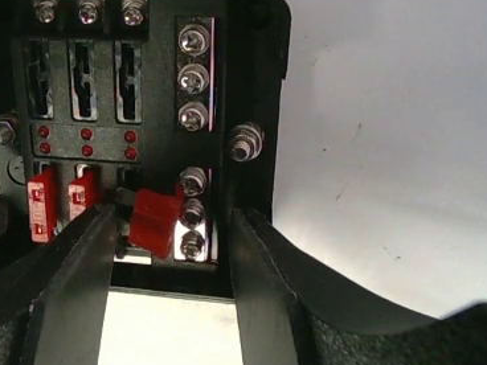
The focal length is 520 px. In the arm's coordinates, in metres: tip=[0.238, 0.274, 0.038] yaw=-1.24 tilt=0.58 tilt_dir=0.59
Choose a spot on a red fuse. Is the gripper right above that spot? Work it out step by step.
Red fuse: pixel (40, 184)
Spot straight below the gripper: (161, 217)
Error right in the image ~ -0.035 m
Error up in the image ~ 0.010 m
Image right, in the arm's axes = (cos(yaw), sin(yaw)) = (cos(-1.24), sin(-1.24)) = (0.325, -0.946)
Image up, in the arm's axes = (-sin(yaw), cos(yaw)) = (0.946, 0.325)
Move = error right * image right + error up * image up = -0.035 * (0.325, -0.946) + 0.010 * (0.946, 0.325) = (-0.002, 0.036) m
Target = tip + move = (0.238, 0.274) + (-0.002, 0.036) = (0.236, 0.310) m
Distance to move = sqrt((-0.002)**2 + 0.036**2) = 0.036 m
Lined up (within 0.02 m)? 0.036 >= 0.02, so no
